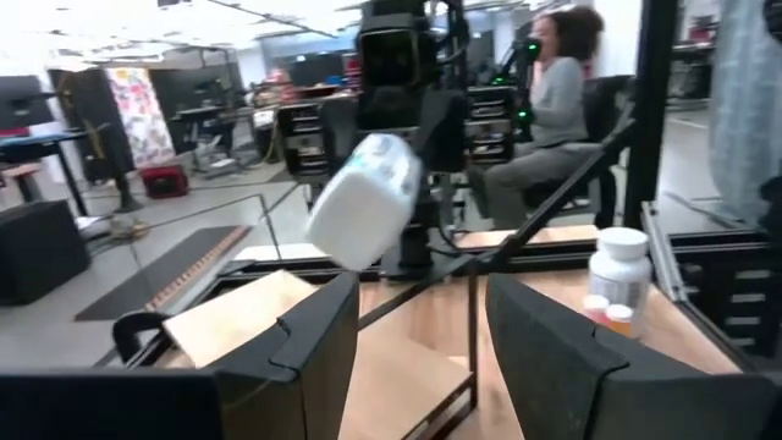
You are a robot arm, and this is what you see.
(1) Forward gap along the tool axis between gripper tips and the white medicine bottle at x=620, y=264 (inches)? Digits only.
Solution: 12.6
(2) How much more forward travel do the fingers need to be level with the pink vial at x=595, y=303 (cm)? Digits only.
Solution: 31.0
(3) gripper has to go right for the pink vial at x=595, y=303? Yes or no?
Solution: yes
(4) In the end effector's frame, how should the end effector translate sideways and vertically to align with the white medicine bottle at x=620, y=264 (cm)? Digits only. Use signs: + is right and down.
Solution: (25.3, 14.7)
